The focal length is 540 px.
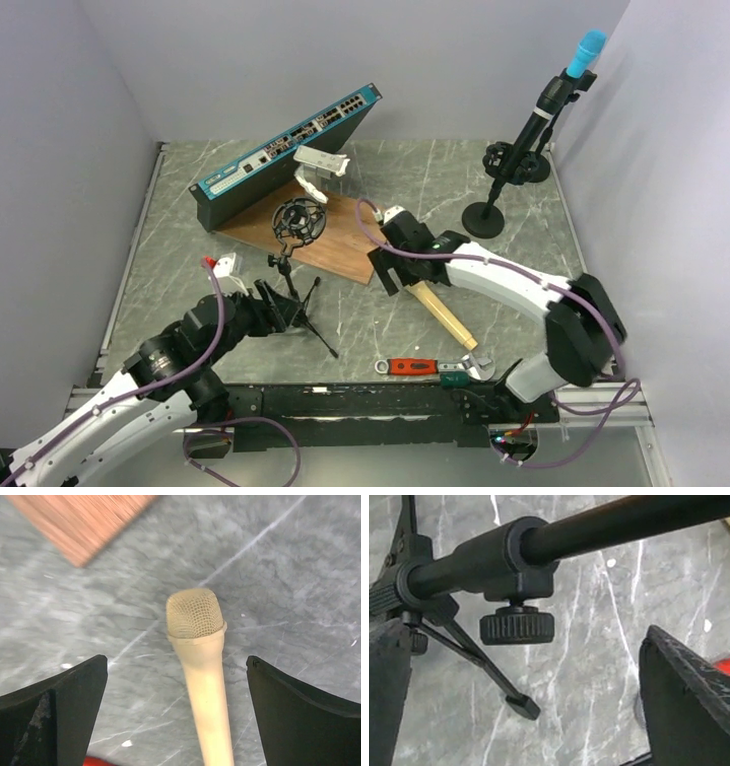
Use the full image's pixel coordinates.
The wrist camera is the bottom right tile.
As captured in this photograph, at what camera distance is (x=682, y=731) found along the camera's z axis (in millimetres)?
106

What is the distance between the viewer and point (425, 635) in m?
0.292

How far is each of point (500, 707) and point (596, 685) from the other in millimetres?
73

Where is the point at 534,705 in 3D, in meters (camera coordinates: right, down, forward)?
(-0.008, 0.043, 0.324)

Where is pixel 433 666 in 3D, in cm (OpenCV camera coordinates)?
(-6.3, 1.9, 30.0)

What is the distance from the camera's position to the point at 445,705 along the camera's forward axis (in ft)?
0.996

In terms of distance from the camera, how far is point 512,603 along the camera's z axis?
159 millimetres

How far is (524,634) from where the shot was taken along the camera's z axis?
156 mm

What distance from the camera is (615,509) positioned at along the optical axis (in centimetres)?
12.0

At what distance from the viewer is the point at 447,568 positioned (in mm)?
185

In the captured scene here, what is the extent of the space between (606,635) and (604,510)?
0.820 feet

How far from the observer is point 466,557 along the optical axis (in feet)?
0.556

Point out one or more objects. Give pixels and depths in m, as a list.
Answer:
- stand (456, 569): 0.178 m

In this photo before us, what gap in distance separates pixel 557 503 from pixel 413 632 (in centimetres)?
13.6
